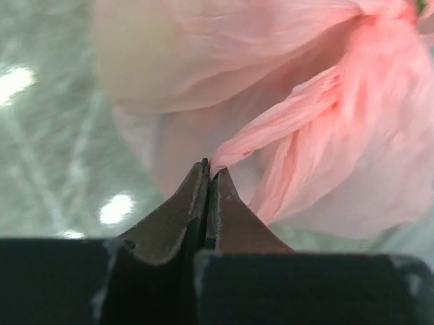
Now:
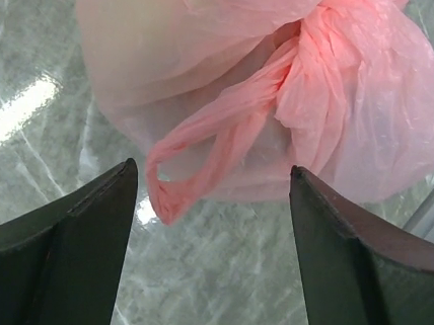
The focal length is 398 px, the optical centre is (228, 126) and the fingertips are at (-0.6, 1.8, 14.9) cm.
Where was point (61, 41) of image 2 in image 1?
[69, 58]
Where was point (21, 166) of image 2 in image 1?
[15, 169]
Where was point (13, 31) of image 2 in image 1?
[28, 45]
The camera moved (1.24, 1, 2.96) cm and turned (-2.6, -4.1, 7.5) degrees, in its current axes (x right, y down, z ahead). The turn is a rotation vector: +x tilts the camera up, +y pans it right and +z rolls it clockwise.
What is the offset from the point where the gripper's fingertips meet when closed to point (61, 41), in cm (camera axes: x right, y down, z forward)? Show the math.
Same point in image 1: (69, 58)
Lens distortion: small
Corrected for the turn = (69, 58) rotated by (2.6, 4.1, -7.5) degrees = (92, 61)
Shift in x = 92 − 61 = 31 px
Pixels from centre = 92 − 228 = -136 px
Depth = (focal length × move right − pixels from centre × move ahead) / shift = (398 × 1.24 − (-136) × 2.96) / 31 = (493.52 − (-402.56)) / 31 = 896.08 / 31 = 28.9 cm
Right of the camera ≈ -12.3 cm
Down from the camera ≈ -6.2 cm
From the fingertips = (right, down, depth) − fingertips = (-12.3, -6.2, 28.9) − (-0.6, 1.8, 14.9) = (-11.7, -8.0, 14.0) cm
If I closed now, would that point be between the fingertips? no
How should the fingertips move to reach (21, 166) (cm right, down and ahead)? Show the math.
Same point in image 1: (15, 169)
Lens distortion: small
Corrected for the turn = (15, 169) rotated by (2.6, 4.1, -7.5) degrees = (57, 174)
Shift in x = 57 − 21 = 36 px
Pixels from centre = 57 − 228 = -171 px
Depth = (focal length × move right − pixels from centre × move ahead) / shift = (398 × 1.24 − (-171) × 2.96) / 36 = (493.52 − (-506.16)) / 36 = 999.68 / 36 = 27.8 cm
Right of the camera ≈ -14.6 cm
Down from the camera ≈ 2.9 cm
From the fingertips = (right, down, depth) − fingertips = (-14.6, 2.9, 27.8) − (-0.6, 1.8, 14.9) = (-14.0, 1.1, 12.9) cm
If I closed now, would that point be between the fingertips? no
